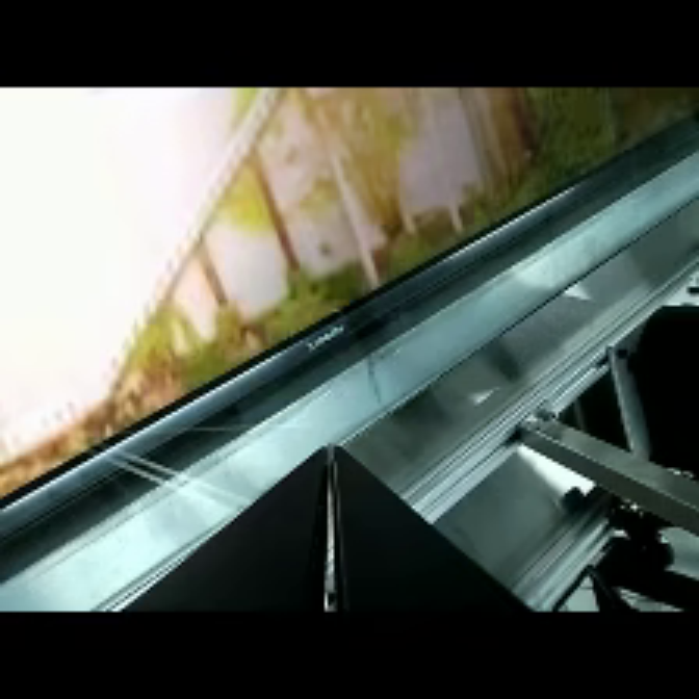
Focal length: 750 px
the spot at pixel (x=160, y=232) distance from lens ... 38.0 cm.
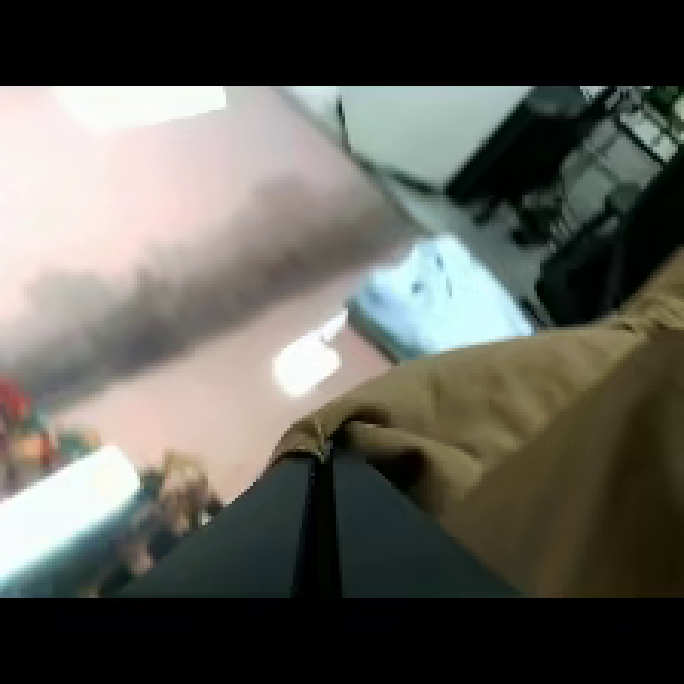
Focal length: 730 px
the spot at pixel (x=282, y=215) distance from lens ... 97.2 cm.
